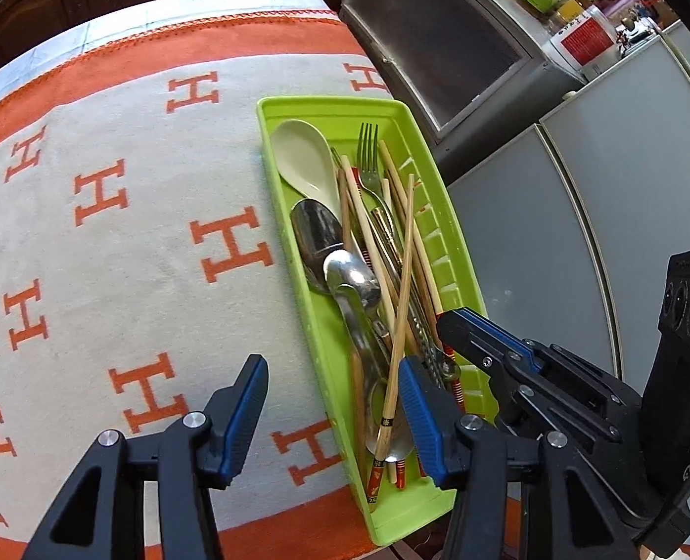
What's the depth of the lime green tray at x=449, y=247 in this frame?
Answer:
20.7 cm.
what is distance of the surface at x=259, y=199 to the camera
Answer:
20.3 cm.
Distance from camera to the fork at x=369, y=159: does it exceed 10 cm? (Y/N)
Answer:
Y.
What's the distance from my viewpoint to the white spoon at x=303, y=156?
Answer:
19.7 cm.
For this image, determine the depth of the surface at x=199, y=138.
Answer:
19.6 cm.
Quick one: depth of the surface at x=195, y=72?
Answer:
20.5 cm.
What depth does the camera see the surface at x=232, y=312 at?
Answer:
18.1 cm.
